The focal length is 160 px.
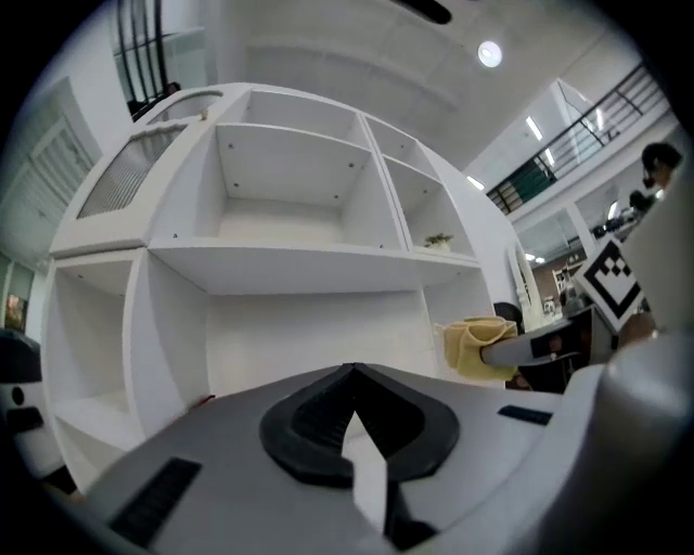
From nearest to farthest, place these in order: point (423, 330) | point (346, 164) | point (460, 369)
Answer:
point (460, 369), point (346, 164), point (423, 330)

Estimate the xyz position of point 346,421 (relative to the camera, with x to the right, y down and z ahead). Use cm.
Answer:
(-0.2, 9.6, 9.2)

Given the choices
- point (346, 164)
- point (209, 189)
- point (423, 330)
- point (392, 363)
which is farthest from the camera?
point (423, 330)

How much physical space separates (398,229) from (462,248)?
282 mm

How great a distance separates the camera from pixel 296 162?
1.199 ft

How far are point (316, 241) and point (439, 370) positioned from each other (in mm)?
631

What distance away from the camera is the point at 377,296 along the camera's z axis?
0.52 m

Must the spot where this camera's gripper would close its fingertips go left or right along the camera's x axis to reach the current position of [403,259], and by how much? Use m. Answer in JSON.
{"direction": "right", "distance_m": 0.090}

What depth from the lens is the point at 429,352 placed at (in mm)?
538

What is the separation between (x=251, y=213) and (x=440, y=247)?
0.55 meters

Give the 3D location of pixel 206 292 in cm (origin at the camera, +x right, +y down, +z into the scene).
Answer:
(-33.0, 2.7, 30.9)

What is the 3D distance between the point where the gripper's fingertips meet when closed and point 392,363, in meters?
0.43

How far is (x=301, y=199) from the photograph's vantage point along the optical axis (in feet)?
1.65

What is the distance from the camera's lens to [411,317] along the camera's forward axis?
0.55 meters

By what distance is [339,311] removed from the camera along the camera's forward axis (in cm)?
45.4

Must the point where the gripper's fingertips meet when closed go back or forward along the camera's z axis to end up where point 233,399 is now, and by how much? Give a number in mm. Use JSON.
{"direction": "back", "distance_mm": 56}

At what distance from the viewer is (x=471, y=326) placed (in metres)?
0.17

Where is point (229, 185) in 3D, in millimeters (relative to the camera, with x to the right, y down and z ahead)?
(-355, -281, 382)

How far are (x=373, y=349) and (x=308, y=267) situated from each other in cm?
32.7

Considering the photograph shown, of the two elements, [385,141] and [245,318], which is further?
[385,141]

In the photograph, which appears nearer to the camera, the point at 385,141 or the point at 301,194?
the point at 301,194

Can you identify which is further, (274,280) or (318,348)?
(318,348)

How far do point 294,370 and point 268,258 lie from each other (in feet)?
0.95

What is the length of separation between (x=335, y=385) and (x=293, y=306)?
0.35 metres

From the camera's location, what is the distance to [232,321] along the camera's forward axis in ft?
1.10

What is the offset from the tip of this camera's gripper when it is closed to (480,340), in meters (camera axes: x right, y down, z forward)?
(0.138, 0.014, 0.038)

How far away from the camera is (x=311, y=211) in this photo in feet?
1.71
